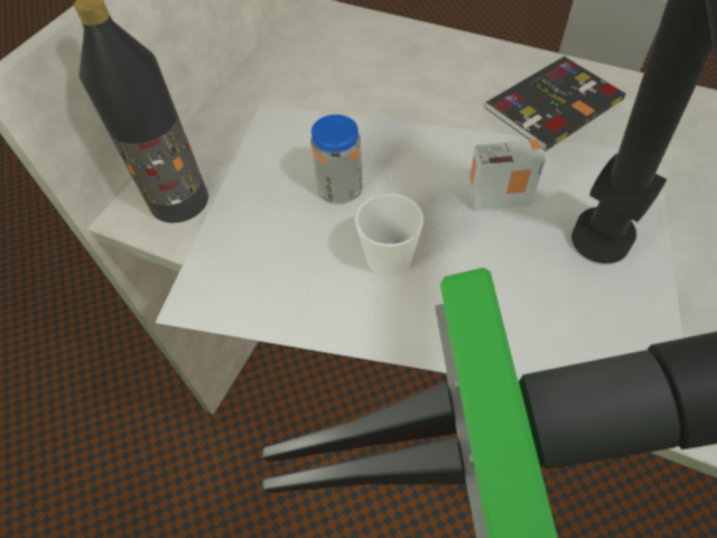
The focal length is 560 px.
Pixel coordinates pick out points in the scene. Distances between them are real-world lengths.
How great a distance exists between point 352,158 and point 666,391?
596 mm

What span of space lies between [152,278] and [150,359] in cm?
58.9

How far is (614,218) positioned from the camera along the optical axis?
2.314ft

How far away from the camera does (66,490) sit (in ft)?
4.417

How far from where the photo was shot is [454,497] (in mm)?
1290

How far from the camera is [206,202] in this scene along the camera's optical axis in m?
0.852

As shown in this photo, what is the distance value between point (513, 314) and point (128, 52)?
0.554m

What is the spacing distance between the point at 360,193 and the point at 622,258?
382mm

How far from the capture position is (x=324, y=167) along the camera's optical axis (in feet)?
2.561

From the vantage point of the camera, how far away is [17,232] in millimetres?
1804

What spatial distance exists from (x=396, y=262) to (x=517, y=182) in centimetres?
21.5

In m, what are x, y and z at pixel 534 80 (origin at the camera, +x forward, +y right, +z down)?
(0.970, 0.309, -0.331)

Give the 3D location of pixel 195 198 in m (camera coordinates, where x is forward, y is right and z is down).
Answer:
(0.821, -0.234, -0.101)

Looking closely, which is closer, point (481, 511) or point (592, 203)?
point (481, 511)

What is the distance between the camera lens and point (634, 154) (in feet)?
1.938

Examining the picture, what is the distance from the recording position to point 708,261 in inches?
29.73

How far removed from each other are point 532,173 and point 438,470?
0.605 metres

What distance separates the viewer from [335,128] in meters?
0.764

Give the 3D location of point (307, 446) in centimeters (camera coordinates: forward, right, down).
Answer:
(27.9, -2.5, 8.8)
